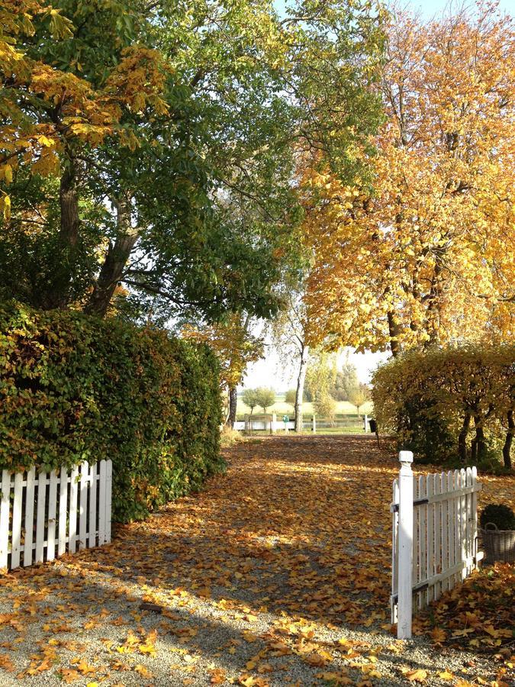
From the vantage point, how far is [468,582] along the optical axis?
18.6 ft

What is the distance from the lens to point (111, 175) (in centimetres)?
1128

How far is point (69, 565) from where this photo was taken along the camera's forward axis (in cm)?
657

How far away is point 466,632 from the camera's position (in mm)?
4375

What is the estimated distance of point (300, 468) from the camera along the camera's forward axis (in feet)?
47.8

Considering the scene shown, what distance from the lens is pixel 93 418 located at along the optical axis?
751cm

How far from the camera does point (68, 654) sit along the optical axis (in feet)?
13.6

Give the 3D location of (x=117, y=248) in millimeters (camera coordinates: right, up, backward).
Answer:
(-2983, 2019, -12742)

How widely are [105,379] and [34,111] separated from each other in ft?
16.9

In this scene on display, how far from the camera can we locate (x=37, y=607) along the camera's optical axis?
5.10m

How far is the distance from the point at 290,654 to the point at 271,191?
12149 millimetres

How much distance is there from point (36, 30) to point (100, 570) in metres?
7.42

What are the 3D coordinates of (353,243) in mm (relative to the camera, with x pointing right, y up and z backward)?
(3044, 3177, -18984)

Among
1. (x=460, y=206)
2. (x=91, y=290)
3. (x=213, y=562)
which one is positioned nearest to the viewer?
(x=213, y=562)

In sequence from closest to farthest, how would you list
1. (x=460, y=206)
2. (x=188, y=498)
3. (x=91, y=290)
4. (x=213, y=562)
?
1. (x=213, y=562)
2. (x=188, y=498)
3. (x=91, y=290)
4. (x=460, y=206)

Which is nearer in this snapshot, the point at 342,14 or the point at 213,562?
the point at 213,562

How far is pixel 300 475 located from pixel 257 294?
13.6ft

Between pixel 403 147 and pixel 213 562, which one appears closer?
pixel 213 562

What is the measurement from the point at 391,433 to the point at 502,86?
40.8 ft

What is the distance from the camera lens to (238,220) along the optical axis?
15.7 m

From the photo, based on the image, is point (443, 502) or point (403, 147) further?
point (403, 147)

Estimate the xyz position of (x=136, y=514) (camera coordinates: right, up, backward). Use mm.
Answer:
(-1726, -2442, -8586)

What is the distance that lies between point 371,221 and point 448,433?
714cm
